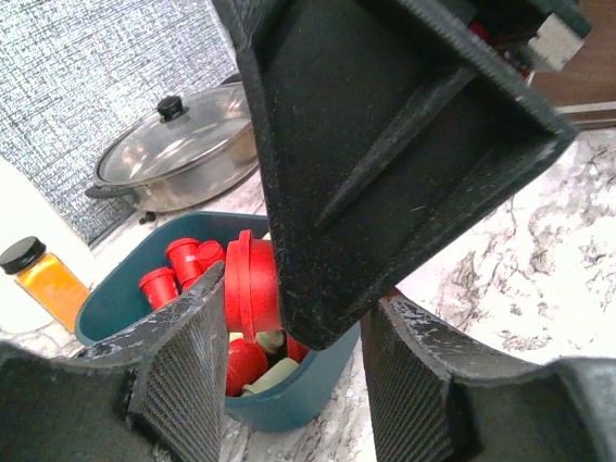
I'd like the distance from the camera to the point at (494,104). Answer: The depth of the point at (494,104) is 84 millimeters.
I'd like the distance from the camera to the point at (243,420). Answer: The depth of the point at (243,420) is 275 millimeters.
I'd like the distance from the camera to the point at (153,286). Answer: The depth of the point at (153,286) is 406 millimeters.
